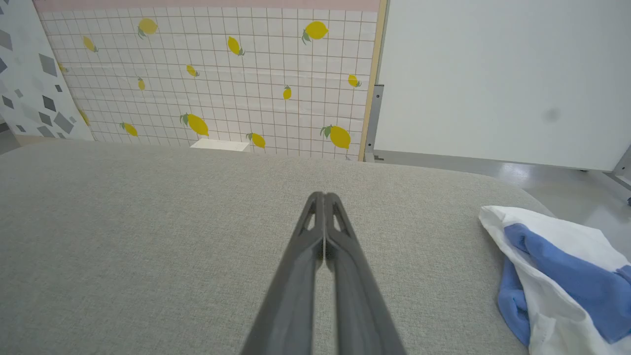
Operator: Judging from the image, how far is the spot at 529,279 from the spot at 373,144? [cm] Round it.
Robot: 92 centimetres.
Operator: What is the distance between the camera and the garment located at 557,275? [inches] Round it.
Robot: 8 inches.
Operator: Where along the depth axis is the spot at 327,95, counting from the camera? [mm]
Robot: 869 millimetres.
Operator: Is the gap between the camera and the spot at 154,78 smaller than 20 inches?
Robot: Nope.
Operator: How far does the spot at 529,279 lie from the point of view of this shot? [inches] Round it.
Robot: 9 inches.
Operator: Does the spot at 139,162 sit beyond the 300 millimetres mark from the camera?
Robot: Yep.
